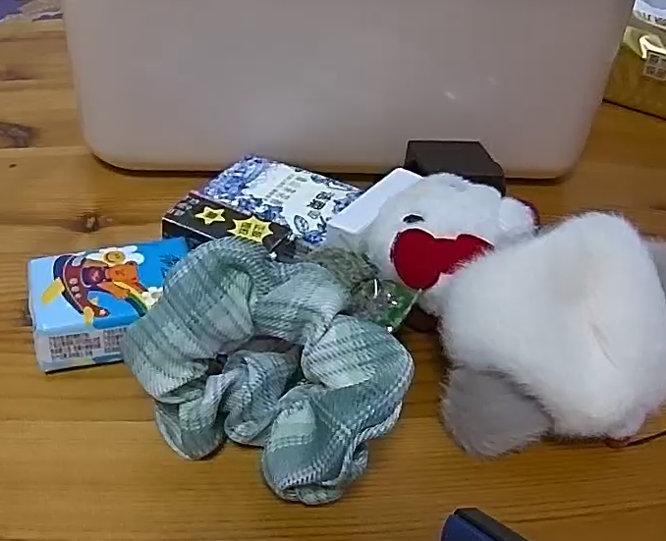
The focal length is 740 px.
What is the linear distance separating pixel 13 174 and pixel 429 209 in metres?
0.219

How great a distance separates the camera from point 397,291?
269mm

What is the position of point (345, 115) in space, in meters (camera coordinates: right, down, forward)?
(0.007, -0.074, 0.348)

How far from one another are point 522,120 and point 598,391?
0.558 feet

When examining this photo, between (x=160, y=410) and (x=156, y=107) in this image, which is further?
(x=156, y=107)

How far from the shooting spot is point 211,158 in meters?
0.358

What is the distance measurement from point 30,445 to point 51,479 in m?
0.017

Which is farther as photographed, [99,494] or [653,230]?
[653,230]

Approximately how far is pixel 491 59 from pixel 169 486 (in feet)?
0.794

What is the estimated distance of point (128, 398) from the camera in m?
0.253

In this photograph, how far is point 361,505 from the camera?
0.758 feet

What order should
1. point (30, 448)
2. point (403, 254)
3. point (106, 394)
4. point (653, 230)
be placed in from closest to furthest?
point (30, 448)
point (106, 394)
point (403, 254)
point (653, 230)

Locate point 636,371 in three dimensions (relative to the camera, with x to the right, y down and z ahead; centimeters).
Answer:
(10.9, 3.3, 24.4)

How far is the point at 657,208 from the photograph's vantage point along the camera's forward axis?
1.351 ft

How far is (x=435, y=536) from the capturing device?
225 millimetres

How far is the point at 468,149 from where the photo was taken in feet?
1.181

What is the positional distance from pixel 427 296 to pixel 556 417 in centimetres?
6.4

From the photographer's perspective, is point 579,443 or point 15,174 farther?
point 15,174

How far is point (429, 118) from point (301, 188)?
0.254 ft

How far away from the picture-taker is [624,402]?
0.243 meters

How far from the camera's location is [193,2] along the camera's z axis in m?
0.297

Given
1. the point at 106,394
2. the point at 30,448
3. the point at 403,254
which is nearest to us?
the point at 30,448

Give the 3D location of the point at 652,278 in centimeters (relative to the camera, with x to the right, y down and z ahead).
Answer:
(12.1, 0.1, 25.8)
